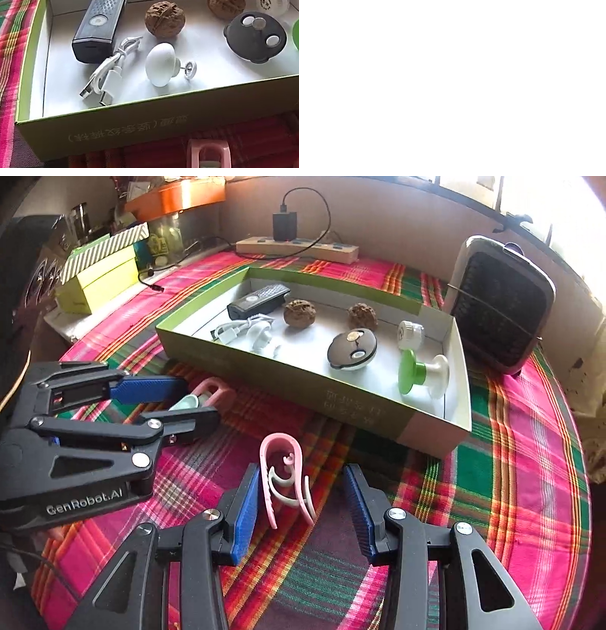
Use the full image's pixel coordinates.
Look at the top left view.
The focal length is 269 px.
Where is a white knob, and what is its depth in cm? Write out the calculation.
Location: (162, 63)
Edges: (163, 42), (173, 76)
Size in pixels = √((173 - 163)² + (76 - 42)²) = 35 px
True size ≈ 2.1 cm
Distance from the camera = focal length × true size / size in pixels = 269 × 2.1 / 35 = 16.1 cm
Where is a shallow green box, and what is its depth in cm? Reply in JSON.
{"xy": [187, 119], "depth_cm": 13.4}
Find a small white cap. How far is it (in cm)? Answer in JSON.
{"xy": [272, 0], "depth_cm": 21.3}
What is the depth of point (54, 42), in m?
0.185
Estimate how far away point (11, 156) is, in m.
0.128
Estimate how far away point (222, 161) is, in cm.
12.8
